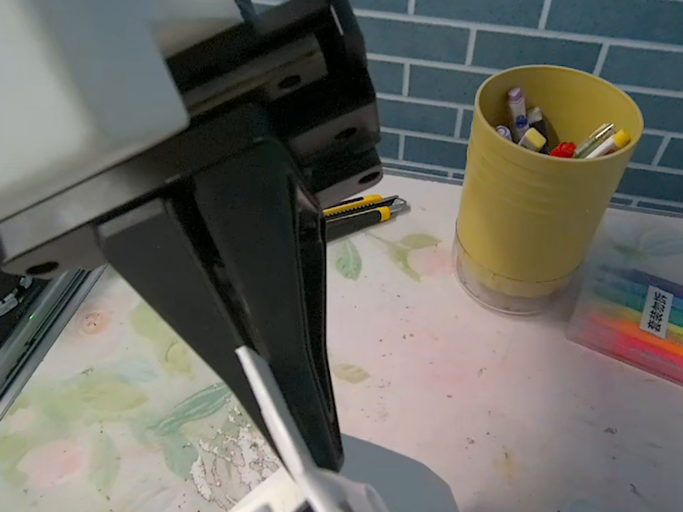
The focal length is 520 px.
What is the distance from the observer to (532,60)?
21.26 inches

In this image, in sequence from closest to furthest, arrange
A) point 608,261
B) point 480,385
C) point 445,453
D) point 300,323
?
1. point 300,323
2. point 445,453
3. point 480,385
4. point 608,261

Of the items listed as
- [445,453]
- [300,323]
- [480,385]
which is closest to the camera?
[300,323]

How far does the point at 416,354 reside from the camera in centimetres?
43.3

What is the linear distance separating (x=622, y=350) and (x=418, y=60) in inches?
13.41

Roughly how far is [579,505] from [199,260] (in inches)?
13.49

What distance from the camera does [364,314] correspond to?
0.462 m

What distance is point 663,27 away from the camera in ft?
1.599

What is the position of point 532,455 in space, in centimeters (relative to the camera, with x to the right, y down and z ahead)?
(14.2, 13.8, 37.2)

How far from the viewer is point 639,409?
0.397 meters

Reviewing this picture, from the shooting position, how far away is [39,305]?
0.465 metres

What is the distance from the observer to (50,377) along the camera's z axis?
0.422 metres

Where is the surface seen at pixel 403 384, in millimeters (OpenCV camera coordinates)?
(51, 98, 415)

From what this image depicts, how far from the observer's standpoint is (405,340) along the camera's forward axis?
44.3cm

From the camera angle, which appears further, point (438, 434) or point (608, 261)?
point (608, 261)

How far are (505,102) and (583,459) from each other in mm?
264

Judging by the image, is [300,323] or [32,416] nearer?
[300,323]

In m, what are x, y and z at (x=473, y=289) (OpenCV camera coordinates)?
(0.120, 0.030, 0.464)

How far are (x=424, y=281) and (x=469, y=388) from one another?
11.1 cm

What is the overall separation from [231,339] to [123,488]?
0.302m

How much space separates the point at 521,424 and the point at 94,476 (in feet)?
1.034

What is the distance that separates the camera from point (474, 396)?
1.333 ft

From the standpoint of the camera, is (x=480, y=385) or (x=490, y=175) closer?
(x=490, y=175)
